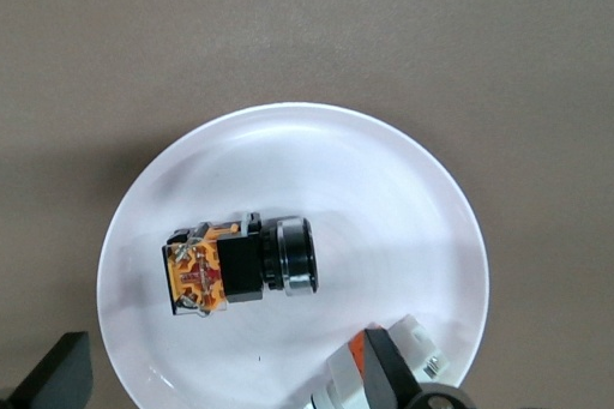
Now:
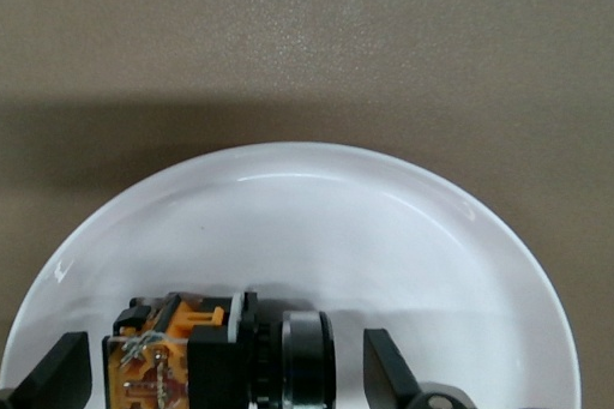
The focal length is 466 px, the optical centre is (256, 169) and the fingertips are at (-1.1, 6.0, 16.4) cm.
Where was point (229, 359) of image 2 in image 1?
[244, 249]
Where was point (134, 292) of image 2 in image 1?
[175, 227]
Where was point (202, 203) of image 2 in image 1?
[214, 157]
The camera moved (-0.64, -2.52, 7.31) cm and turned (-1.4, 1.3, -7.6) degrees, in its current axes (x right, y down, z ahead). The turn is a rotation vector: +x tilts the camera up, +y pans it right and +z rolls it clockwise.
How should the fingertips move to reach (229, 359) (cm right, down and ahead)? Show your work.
Match in image 1: (244, 249)
Lens distortion: small
With the camera's turn undone = (244, 249) rotated by (1.4, -1.3, 7.6) degrees = (224, 234)
Parallax in y = 234 - 359 = -125 px
Pixels from centre = 234 - 169 = 65 px
Depth = (focal length · move down - pixels from centre · move ahead) / parallax = (466 · (-2.52) - 65 · 7.31) / (-125) = (-1174.32 - 475.15) / (-125) = -1649.47 / (-125) = 13.2 cm
Right of the camera = (x - centre x) · depth / focal length = (229 - 256) · 13.2 / 466 = -0.8 cm
Down from the camera = (y - centre y) · depth / focal length = (359 - 169) · 13.2 / 466 = 5.4 cm
From the fingertips = (right, down, depth) - fingertips = (-0.8, 5.4, 13.2) - (-1.1, 6.0, 16.4) = (0.3, -0.6, -3.2) cm
Between the fingers? maybe
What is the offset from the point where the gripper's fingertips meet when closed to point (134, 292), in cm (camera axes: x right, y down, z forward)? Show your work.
Match in image 1: (175, 227)
Lens distortion: small
With the camera's turn undone = (175, 227) rotated by (1.4, -1.3, 7.6) degrees = (158, 204)
Parallax in y = 204 - 292 = -88 px
Pixels from centre = 204 - 169 = 35 px
Depth = (focal length · move down - pixels from centre · move ahead) / parallax = (466 · (-2.52) - 35 · 7.31) / (-88) = (-1174.32 - 255.85) / (-88) = -1430.17 / (-88) = 16.3 cm
Right of the camera = (x - centre x) · depth / focal length = (134 - 256) · 16.3 / 466 = -4.3 cm
Down from the camera = (y - centre y) · depth / focal length = (292 - 169) · 16.3 / 466 = 4.3 cm
From the fingertips = (right, down, depth) - fingertips = (-4.3, 4.3, 16.3) - (-1.1, 6.0, 16.4) = (-3.2, -1.7, -0.1) cm
Between the fingers? maybe
